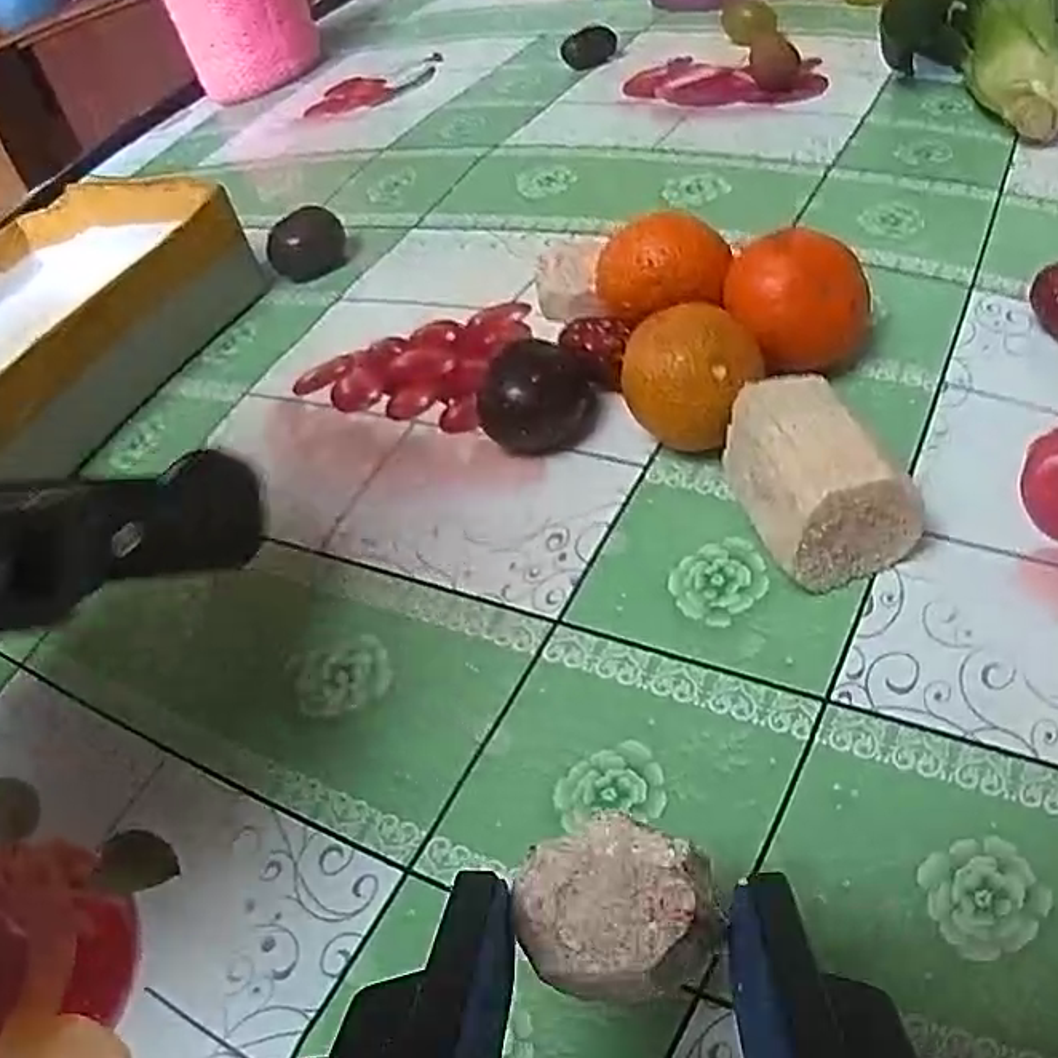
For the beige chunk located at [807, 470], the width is one inch.
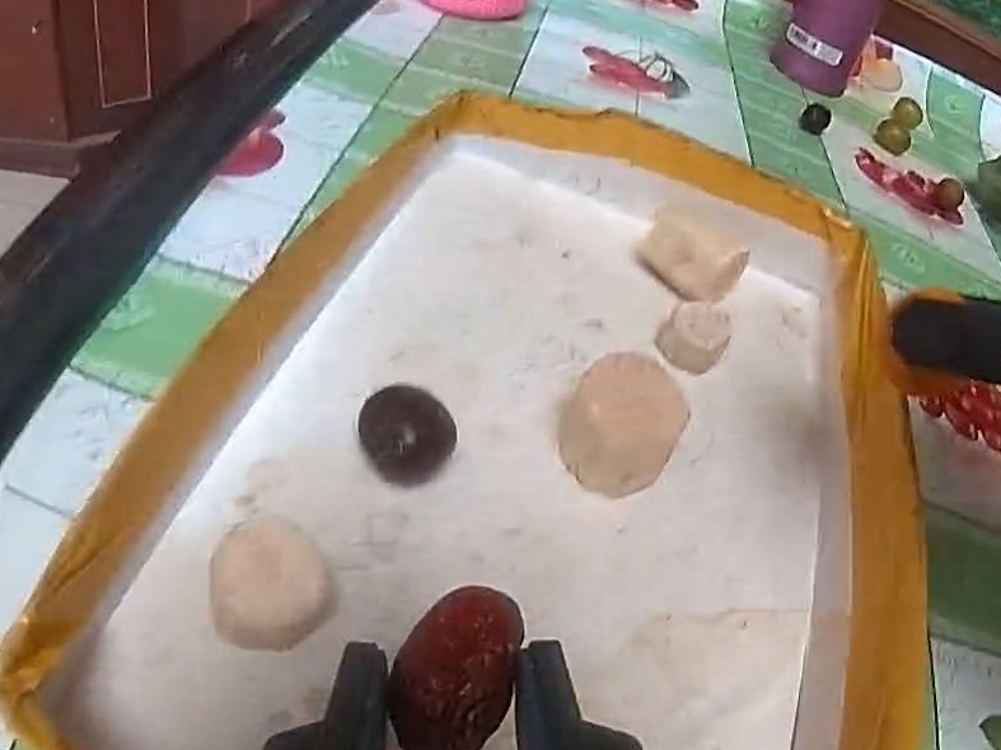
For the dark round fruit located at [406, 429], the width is one inch.
